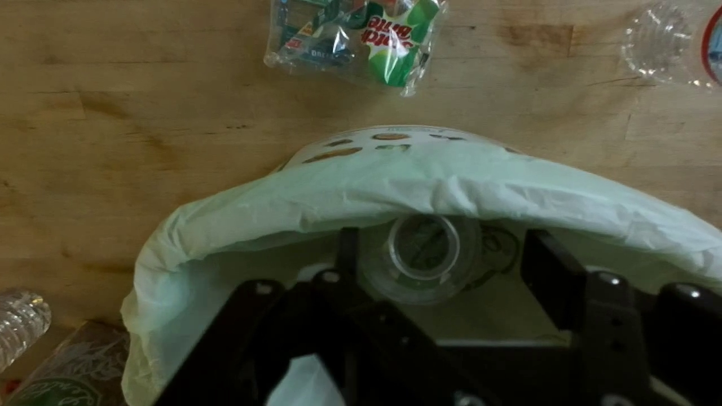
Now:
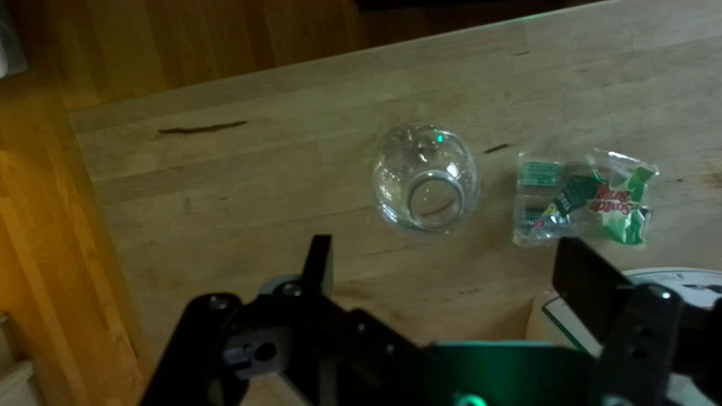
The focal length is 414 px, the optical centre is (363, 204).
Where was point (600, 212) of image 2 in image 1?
[368, 44]
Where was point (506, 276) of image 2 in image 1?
[277, 114]
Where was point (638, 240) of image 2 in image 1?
[402, 83]
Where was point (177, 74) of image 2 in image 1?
out of view
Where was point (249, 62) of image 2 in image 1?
out of view
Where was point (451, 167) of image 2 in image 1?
out of view
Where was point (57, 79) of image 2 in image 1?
out of view
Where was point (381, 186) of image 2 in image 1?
out of view
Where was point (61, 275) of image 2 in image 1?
out of view
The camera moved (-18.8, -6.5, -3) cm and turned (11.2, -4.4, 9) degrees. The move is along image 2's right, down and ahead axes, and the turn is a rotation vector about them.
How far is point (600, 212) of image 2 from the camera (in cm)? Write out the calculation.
Same point in image 1: (368, 44)
Lens distortion: small
Corrected for the turn = (368, 44) rotated by (-11.2, 4.4, -9) degrees = (381, 130)
Parallax in x = 381 - 600 = -219 px
Pixels from centre = 381 - 363 = 18 px
Depth = (focal length × move right - pixels from centre × move ahead) / parallax = (414 × (-18.8) - 18 × (-3)) / (-219) = (-7783.2 - (-54)) / (-219) = -7729.2 / (-219) = 35.3 cm
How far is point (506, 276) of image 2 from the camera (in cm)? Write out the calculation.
Same point in image 1: (277, 114)
Lens distortion: small
Corrected for the turn = (277, 114) rotated by (-11.2, 4.4, -9) degrees = (305, 208)
Parallax in x = 305 - 506 = -201 px
Pixels from centre = 305 - 363 = -58 px
Depth = (focal length × move right - pixels from centre × move ahead) / parallax = (414 × (-18.8) - (-58) × (-3)) / (-201) = (-7783.2 - 174) / (-201) = -7957.2 / (-201) = 39.6 cm
